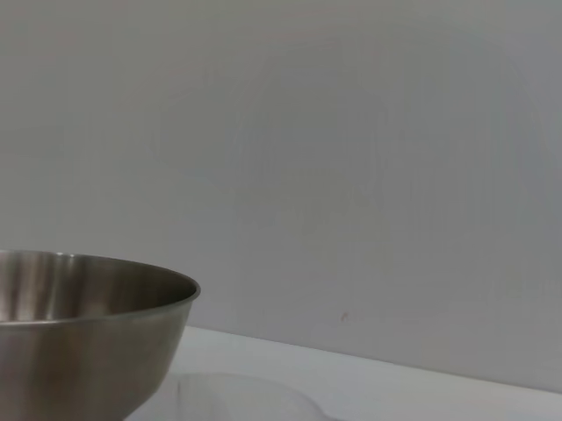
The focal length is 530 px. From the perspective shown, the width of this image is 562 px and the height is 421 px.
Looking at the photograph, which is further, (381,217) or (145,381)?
(381,217)

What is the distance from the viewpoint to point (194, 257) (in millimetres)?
564

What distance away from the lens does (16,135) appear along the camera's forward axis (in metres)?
0.596

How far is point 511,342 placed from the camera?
0.494 meters

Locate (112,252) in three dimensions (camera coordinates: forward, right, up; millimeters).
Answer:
(587, -191, -44)

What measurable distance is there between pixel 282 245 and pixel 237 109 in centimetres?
14.5

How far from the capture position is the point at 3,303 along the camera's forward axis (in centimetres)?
40.5

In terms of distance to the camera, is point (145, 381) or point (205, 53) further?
point (205, 53)

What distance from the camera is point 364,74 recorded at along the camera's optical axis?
0.506 meters

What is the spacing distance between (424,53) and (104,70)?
0.328 meters

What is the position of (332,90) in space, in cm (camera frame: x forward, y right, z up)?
(51.4, 4.4, 11.7)

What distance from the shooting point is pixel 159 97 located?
0.555m

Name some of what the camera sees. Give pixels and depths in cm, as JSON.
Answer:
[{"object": "pale wall", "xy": [351, 158], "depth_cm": 51.4}]

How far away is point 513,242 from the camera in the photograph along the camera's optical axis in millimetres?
487

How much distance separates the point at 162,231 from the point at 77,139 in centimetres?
13.6

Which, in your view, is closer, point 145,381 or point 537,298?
point 145,381

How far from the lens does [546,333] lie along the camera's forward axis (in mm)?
487

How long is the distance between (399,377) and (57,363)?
327mm
